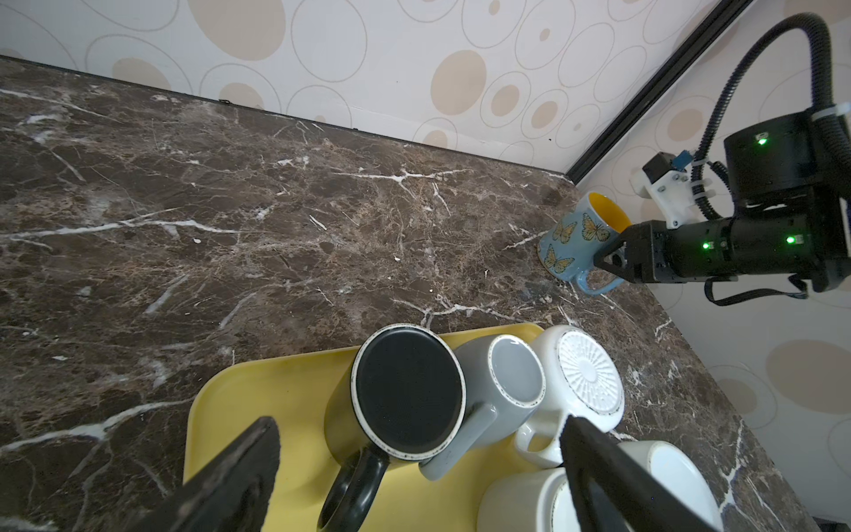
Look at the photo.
Suppose both were swapped for identical balls at the same spots. Which ball would appear tinier, the blue mug @ (x=571, y=240) or the black mug @ (x=407, y=392)?
=> The blue mug
If the arm was aimed at the black mug @ (x=407, y=392) but stopped at the blue mug @ (x=571, y=240), on which side of its target did it miss, right or left?
=> Right
If you numbered the black mug @ (x=407, y=392) and the blue mug @ (x=571, y=240) from left to right, which would get number 1: the blue mug @ (x=571, y=240) or the black mug @ (x=407, y=392)?
=> The black mug
Suppose the image is mirrored across its horizontal midline. Is the yellow rounded tray @ (x=276, y=392) then left or right of centre?
=> Left
Judging sizes from this photo as if everything were the same distance away, would you overestimate or underestimate the size of the blue mug @ (x=571, y=240) relative to the black mug @ (x=407, y=392)?
=> Underestimate
If you rotated this photo by 180 degrees, would the black mug @ (x=407, y=392) be the higher of the two, compared with the blue mug @ (x=571, y=240)?
=> Yes
